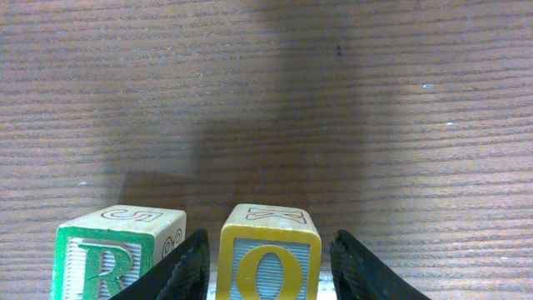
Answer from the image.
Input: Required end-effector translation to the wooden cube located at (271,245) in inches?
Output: 0.1 inches right / 0.6 inches up / 0.6 inches back
